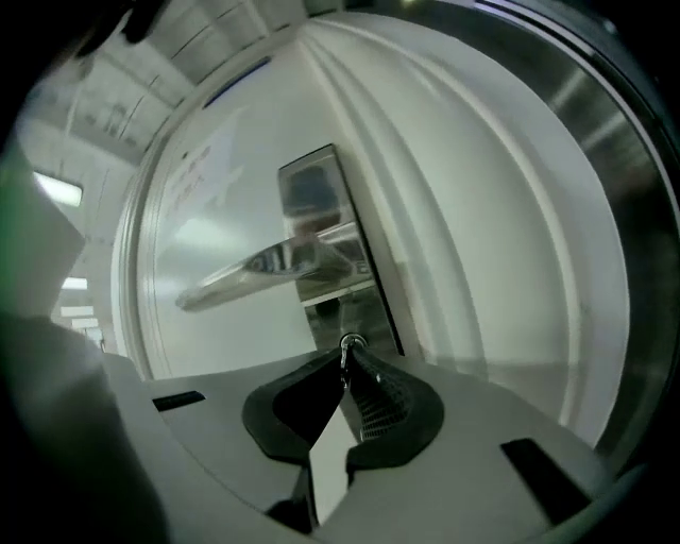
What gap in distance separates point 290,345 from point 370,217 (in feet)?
0.462

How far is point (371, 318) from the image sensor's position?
0.382ft

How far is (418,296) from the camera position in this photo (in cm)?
9.2

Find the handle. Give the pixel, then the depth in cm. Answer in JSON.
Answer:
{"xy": [265, 265], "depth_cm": 8.0}

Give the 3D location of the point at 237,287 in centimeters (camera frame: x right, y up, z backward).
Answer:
(-6.6, -1.1, -9.0)

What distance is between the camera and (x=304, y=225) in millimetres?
140

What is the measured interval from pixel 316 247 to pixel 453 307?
0.085 metres

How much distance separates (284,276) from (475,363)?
12.7 centimetres

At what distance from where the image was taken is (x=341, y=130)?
5.56 inches

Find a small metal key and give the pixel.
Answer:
(349, 344)

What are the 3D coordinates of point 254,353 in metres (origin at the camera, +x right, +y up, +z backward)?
(-0.102, -0.095, -0.159)

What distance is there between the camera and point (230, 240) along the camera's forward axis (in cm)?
17.9

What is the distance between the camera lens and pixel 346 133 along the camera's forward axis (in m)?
0.136

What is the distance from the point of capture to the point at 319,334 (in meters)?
0.129

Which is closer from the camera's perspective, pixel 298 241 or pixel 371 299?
pixel 298 241

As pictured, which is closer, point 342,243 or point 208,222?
point 342,243

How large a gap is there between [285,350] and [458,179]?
20.0cm

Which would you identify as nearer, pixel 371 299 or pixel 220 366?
pixel 371 299

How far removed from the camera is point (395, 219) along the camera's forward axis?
0.097 meters
